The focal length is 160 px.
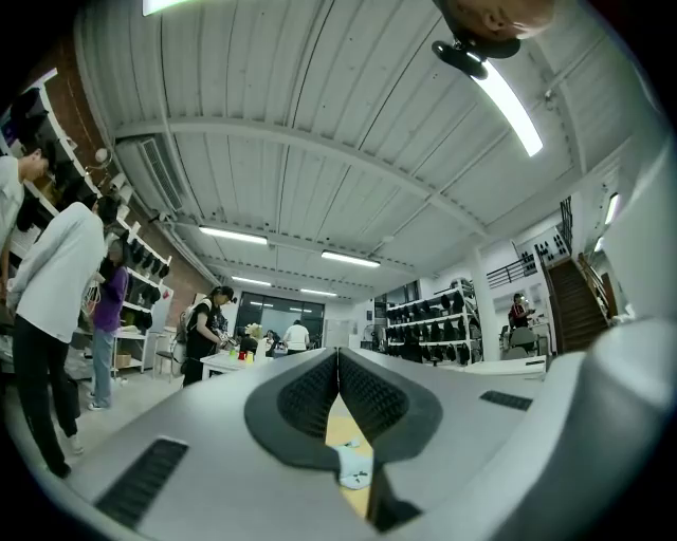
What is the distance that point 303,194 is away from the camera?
2183mm

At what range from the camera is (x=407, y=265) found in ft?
13.312

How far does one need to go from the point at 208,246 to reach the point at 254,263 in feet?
4.411

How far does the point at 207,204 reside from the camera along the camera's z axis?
225.0 cm

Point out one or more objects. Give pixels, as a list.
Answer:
- pouch [352,466]

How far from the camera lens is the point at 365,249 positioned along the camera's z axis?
3.486 meters

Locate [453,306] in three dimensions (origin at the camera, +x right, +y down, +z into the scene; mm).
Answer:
(2010, 628, 2383)

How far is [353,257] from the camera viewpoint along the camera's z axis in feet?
9.861

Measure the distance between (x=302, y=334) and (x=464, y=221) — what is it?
344.9 centimetres

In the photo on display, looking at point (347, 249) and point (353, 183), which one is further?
point (347, 249)

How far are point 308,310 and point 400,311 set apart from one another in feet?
10.101

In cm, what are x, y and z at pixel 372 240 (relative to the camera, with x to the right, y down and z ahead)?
(72.3, -61.7, 315.8)

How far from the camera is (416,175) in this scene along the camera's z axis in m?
1.761

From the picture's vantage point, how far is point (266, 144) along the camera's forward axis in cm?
146.3

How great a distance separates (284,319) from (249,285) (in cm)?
162.7

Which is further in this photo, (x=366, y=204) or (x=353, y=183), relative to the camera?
(x=366, y=204)

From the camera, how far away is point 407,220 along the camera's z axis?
2.504 meters
